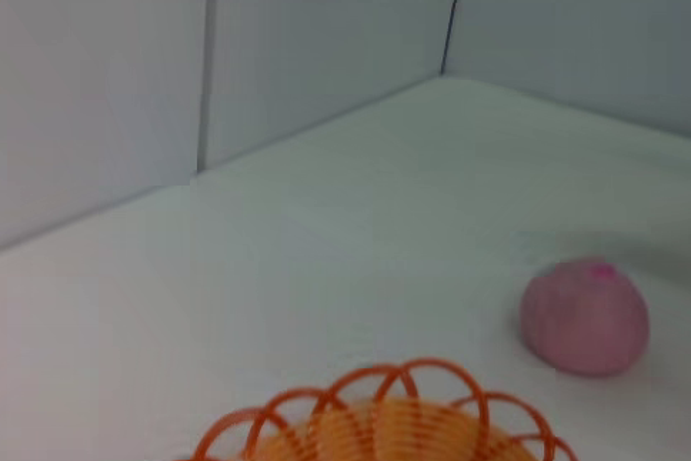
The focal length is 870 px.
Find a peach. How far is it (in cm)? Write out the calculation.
Pixel: (586, 313)
Edge pixels: (518, 318), (648, 318)
Size in pixels = 648 - 518 = 130 px
True size ~ 6.5 cm
Distance from the camera = focal length * true size / size in pixels = 870 * 6.5 / 130 = 43.5 cm
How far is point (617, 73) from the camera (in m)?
0.86
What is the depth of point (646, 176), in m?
0.74
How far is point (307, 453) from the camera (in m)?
0.32
